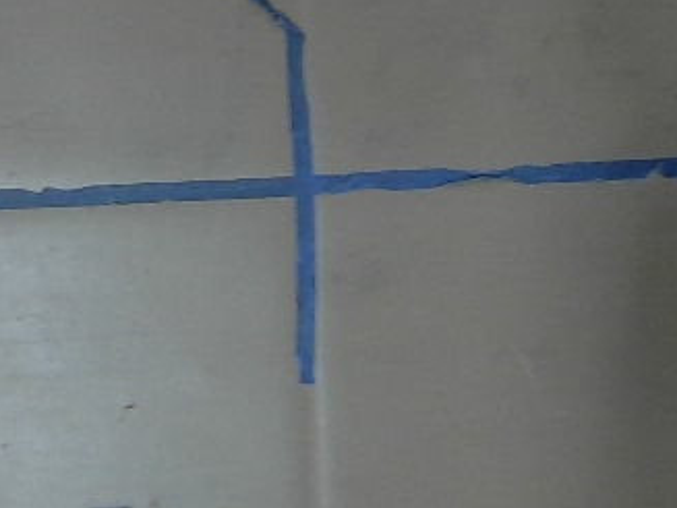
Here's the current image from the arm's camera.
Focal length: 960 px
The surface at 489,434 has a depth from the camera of 0.501 metres.
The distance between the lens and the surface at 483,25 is 0.470 metres.
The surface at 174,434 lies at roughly 0.504 metres from the camera.
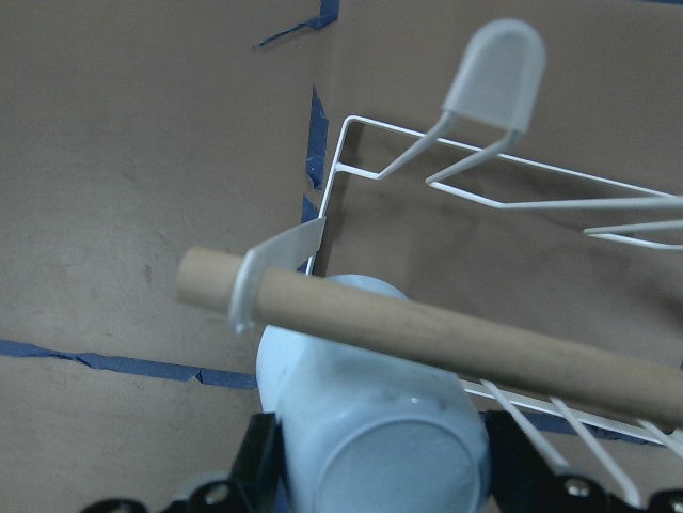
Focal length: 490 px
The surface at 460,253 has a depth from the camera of 0.278 metres.
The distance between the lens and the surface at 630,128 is 0.263 metres.
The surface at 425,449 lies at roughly 0.123 metres from the camera.
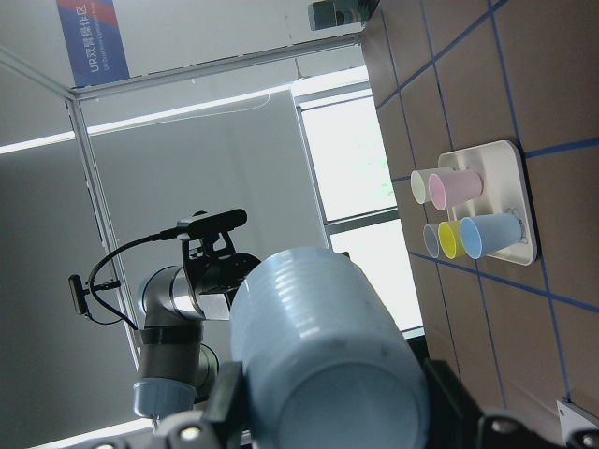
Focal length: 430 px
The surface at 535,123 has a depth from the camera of 0.655 metres.
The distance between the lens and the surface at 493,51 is 0.717 metres.
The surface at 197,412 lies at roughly 0.119 metres from the camera.
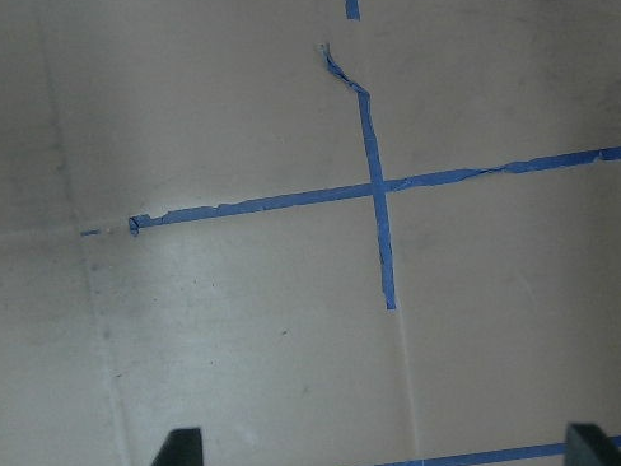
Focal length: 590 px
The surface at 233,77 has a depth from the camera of 0.476 metres.
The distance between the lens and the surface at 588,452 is 0.129 metres.
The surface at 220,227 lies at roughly 0.491 metres from the camera.
